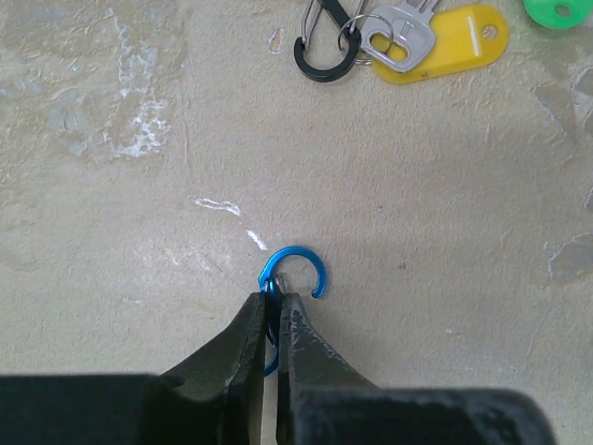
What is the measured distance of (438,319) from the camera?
0.488 ft

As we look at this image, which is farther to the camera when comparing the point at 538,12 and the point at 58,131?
the point at 58,131

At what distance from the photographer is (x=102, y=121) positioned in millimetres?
158

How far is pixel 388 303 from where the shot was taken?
15.0cm

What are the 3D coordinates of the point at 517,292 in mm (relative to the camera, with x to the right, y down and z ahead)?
(79, 25, 147)

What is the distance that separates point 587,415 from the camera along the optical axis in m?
0.145

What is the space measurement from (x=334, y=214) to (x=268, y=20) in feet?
0.247

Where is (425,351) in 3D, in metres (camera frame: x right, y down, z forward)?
(0.047, 0.047, 0.149)

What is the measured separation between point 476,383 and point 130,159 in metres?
0.151

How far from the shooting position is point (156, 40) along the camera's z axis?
157 millimetres

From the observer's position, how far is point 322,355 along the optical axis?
0.287ft

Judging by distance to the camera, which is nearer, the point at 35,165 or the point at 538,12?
the point at 538,12

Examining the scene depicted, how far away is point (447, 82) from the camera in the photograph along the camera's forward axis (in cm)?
15.0

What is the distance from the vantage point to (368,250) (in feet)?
0.495

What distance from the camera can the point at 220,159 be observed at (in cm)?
15.5

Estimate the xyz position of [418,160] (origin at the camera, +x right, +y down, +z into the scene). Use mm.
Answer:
(44, -22, 150)

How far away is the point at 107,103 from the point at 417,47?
11.6 centimetres

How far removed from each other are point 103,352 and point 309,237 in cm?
9.0

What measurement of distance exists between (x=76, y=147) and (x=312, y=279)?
102mm

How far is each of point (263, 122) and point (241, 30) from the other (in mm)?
35
